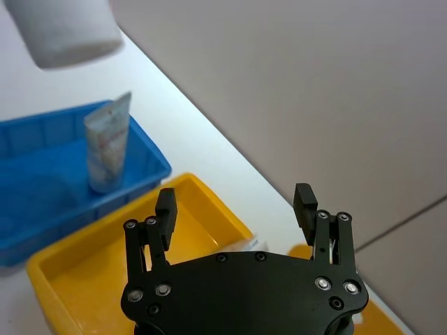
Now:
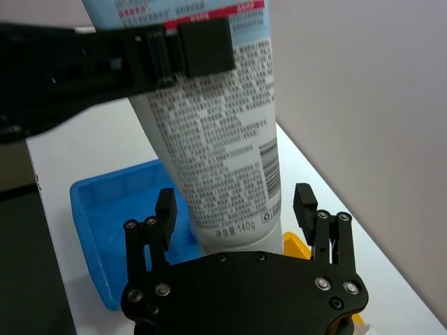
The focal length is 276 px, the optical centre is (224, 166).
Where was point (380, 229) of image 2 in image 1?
[271, 171]
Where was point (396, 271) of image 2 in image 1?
[284, 204]
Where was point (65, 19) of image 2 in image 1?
out of view
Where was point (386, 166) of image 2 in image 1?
[267, 112]
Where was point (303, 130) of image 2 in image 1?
[201, 92]
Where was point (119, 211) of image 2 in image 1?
[4, 167]
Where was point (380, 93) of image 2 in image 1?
[256, 46]
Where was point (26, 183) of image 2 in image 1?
out of view
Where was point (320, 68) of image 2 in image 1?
[208, 29]
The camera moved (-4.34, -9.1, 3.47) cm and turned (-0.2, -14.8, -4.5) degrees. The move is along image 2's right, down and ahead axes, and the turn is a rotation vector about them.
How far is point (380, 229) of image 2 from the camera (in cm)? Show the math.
Same point in image 1: (271, 171)
Lens distortion: small
With the camera's turn undone = (271, 171) rotated by (0.2, 14.8, 4.5) degrees = (349, 177)
Parallax in y = 177 - 229 = -52 px
Pixels from centre = 177 - 166 = 11 px
Depth = (focal length · move down - pixels from centre · move ahead) / parallax = (276 · (-9.1) - 11 · 3.47) / (-52) = (-2511.6 - 38.17) / (-52) = -2549.77 / (-52) = 49.0 cm
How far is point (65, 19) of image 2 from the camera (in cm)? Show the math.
Same point in image 1: out of view, so can't triangulate
Depth ≈ 69.9 cm
